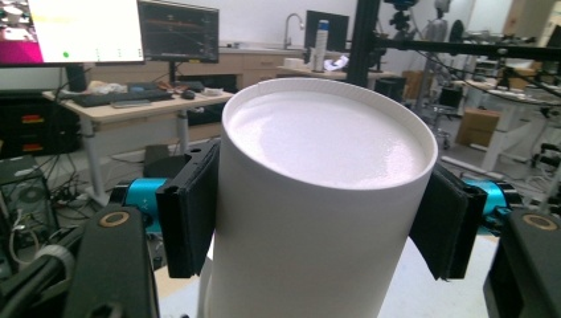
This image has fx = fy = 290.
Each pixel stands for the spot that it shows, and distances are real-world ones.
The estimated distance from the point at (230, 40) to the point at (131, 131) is 1.69 m.
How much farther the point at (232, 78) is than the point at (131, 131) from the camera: 1.07 m.
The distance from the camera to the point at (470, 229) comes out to 0.08 m.
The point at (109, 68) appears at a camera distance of 2.05 m.
